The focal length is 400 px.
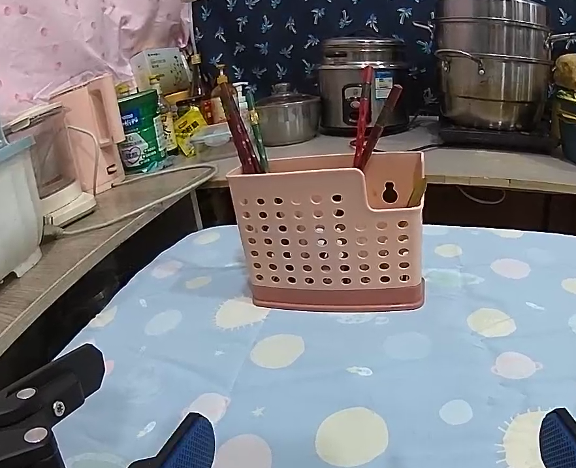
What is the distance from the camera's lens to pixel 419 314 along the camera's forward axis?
0.37 metres

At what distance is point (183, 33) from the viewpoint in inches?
51.20

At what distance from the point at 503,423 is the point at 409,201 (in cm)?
22.6

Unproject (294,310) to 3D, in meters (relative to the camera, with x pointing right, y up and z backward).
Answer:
(0.006, -0.079, -0.419)

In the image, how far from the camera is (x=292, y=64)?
128.4 cm

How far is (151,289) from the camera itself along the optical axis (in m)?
0.52

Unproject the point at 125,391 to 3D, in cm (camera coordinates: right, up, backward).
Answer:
(-16.3, -14.1, -34.7)

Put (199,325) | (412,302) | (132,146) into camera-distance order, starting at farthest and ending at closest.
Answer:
(132,146)
(199,325)
(412,302)

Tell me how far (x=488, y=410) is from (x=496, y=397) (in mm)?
15

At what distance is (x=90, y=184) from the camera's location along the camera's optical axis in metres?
0.76

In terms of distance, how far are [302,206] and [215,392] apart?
183 millimetres

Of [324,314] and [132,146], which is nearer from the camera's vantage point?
[324,314]

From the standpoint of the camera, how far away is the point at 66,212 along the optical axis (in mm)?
654

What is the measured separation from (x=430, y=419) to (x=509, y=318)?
0.489 feet

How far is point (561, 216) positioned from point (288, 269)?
0.65 m

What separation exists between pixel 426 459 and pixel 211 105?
1.16 meters

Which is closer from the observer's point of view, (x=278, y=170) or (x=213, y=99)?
(x=278, y=170)

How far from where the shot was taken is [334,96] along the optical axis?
99.0cm

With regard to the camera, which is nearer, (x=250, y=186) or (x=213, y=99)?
(x=250, y=186)

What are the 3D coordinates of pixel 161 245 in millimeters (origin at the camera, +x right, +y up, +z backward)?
(-261, -16, -806)

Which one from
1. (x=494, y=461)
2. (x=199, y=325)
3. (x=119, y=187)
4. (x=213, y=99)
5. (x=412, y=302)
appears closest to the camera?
(x=494, y=461)

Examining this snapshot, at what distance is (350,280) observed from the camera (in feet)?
1.30

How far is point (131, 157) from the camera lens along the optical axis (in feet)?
3.14
